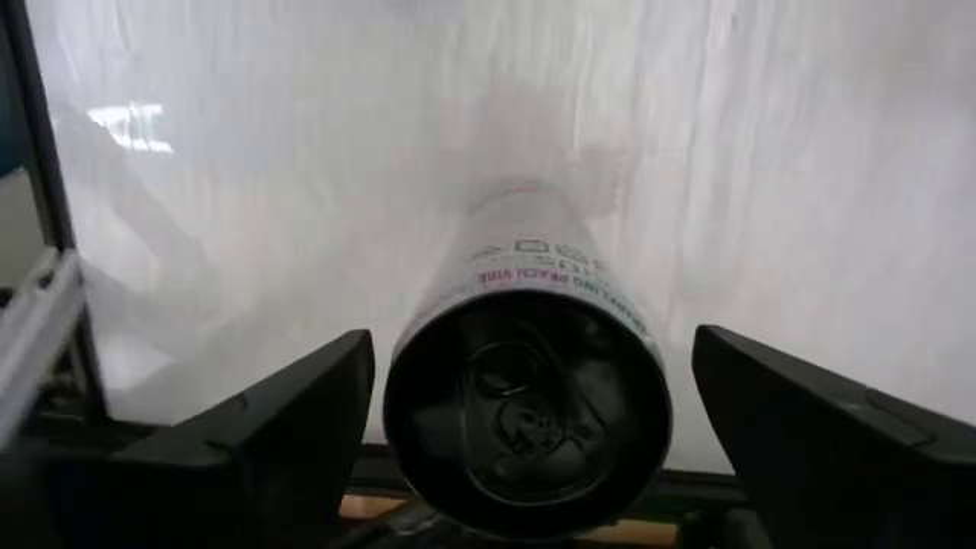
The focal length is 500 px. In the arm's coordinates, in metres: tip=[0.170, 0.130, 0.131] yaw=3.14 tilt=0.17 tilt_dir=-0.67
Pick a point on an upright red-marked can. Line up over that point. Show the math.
Upright red-marked can: pixel (525, 380)
Spot straight below the gripper: (535, 356)
Gap right in the picture ≈ -0.002 m
Gap up in the picture ≈ 0.002 m
Picture right, in the arm's axes = (cos(yaw), sin(yaw)) = (cos(3.14), sin(3.14)) = (-1.000, 0.002)
Picture up, in the arm's axes = (-sin(yaw), cos(yaw)) = (-0.002, -1.000)
Move = gap right * picture right + gap up * picture up = -0.002 * (-1.000, 0.002) + 0.002 * (-0.002, -1.000) = (0.002, -0.002) m
Target = tip + move = (0.170, 0.130) + (0.002, -0.002) = (0.172, 0.128) m
Distance to move = sqrt(0.002^2 + (-0.002)^2) = 0.003 m
Lined up to begin with (within 0.02 m)? 0.003 < 0.02, so yes
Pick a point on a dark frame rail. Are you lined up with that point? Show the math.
Dark frame rail: pixel (32, 145)
Spot straight below the gripper: (535, 356)
Gap right in the picture ≈ -0.255 m
Gap up in the picture ≈ 0.045 m
Picture right, in the arm's axes = (cos(yaw), sin(yaw)) = (cos(3.14), sin(3.14)) = (-1.000, 0.002)
Picture up, in the arm's axes = (-sin(yaw), cos(yaw)) = (-0.002, -1.000)
Move = gap right * picture right + gap up * picture up = -0.255 * (-1.000, 0.002) + 0.045 * (-0.002, -1.000) = (0.255, -0.046) m
Target = tip + move = (0.170, 0.130) + (0.255, -0.046) = (0.425, 0.084) m
Distance to move = sqrt(0.255^2 + (-0.046)^2) = 0.259 m
Lined up (within 0.02 m)? 0.259 >= 0.02, so no
